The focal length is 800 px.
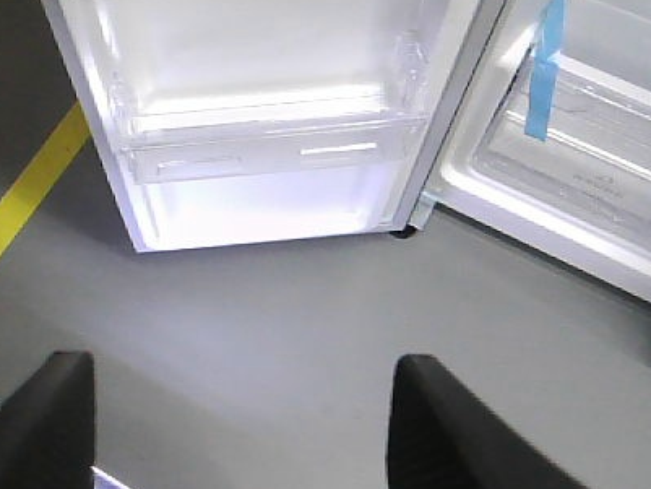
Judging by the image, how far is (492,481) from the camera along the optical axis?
0.087m

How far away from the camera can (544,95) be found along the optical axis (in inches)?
37.02

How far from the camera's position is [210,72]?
2.476 feet

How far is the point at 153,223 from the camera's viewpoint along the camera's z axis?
1.083 metres

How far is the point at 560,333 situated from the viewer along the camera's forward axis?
117.6 centimetres

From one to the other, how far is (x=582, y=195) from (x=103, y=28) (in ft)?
2.397

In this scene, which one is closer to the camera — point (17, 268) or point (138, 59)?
point (138, 59)

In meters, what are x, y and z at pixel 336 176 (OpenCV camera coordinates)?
(0.015, -0.087, 1.023)

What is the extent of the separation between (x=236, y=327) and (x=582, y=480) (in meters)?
0.484

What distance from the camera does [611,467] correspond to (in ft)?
3.626

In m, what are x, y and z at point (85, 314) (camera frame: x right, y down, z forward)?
(-0.343, 0.101, 1.133)

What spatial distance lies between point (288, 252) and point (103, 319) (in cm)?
28.9

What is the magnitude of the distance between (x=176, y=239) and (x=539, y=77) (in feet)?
1.778

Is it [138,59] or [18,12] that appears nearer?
[138,59]

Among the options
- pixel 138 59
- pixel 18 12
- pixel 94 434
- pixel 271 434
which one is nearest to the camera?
pixel 94 434

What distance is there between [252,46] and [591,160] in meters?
0.551

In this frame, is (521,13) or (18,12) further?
(18,12)

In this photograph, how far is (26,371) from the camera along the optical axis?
2.824 feet

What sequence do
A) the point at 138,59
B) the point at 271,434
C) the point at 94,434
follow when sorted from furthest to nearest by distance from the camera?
the point at 271,434
the point at 138,59
the point at 94,434

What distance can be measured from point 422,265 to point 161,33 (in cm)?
60.6

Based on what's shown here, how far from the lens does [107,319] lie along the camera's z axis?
1.138 meters

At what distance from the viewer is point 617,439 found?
1117 millimetres

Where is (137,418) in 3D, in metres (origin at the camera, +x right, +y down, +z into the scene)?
(-0.256, 0.238, 1.092)
